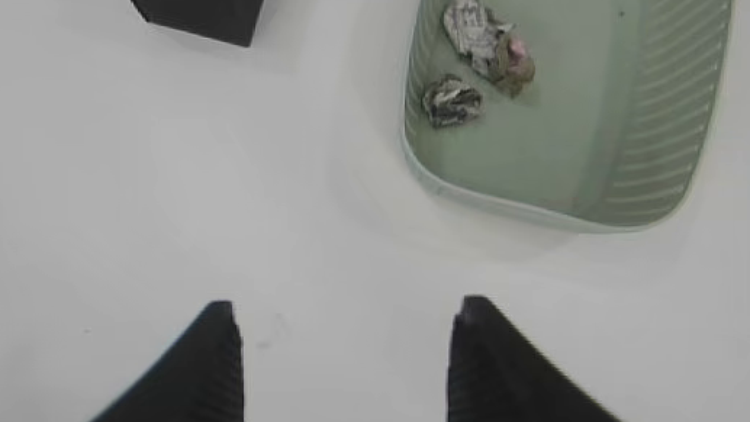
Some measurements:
Q1. You're trying to reach the green basket located at 695,10. Move left or right?
a) right
b) left
A1. a

Q2. What's the approach distance from the fingertips to the green basket located at 695,10?
a) 44.5 centimeters
b) 30.1 centimeters
c) 65.7 centimeters
A2. b

